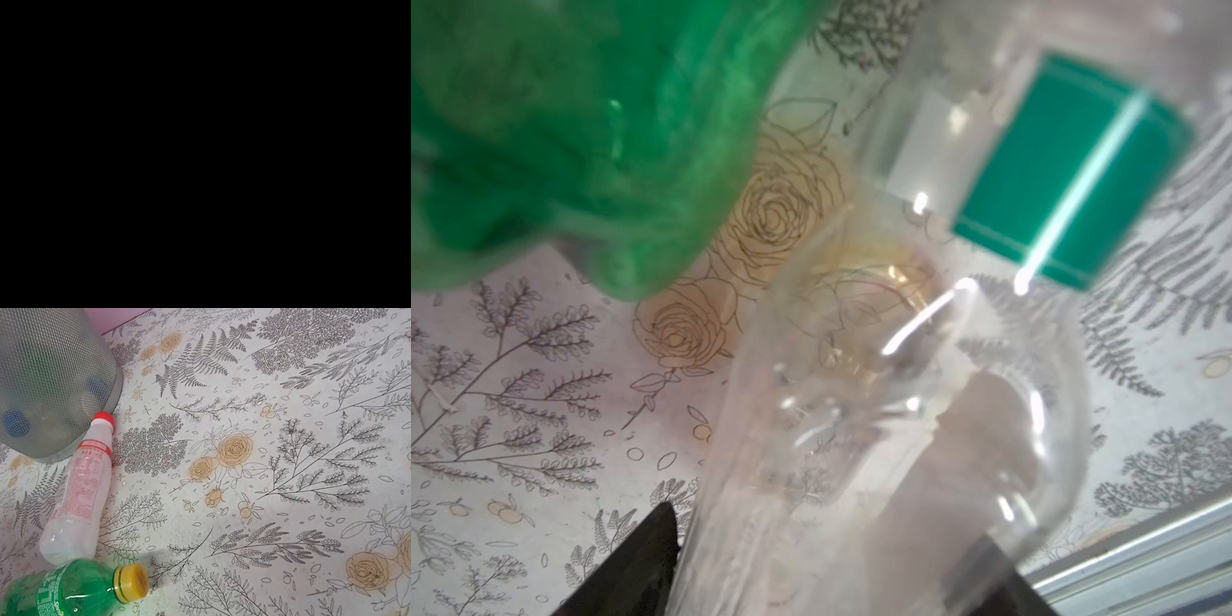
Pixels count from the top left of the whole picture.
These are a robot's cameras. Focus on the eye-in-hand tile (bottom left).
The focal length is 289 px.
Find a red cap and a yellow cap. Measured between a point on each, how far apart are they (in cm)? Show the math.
Red cap: at (104, 417), depth ≈ 41.5 cm
Yellow cap: at (132, 583), depth ≈ 25.2 cm
Difference in the image plane ≈ 18.9 cm
Depth difference = 41.5 − 25.2 = 16.3 cm
Total distance = √(difference in the image plane² + depth difference²) = √(18.9² + 16.3²) = 25.0 cm
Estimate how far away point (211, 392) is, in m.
0.365
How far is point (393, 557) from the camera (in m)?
0.208
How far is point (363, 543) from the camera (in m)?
0.221
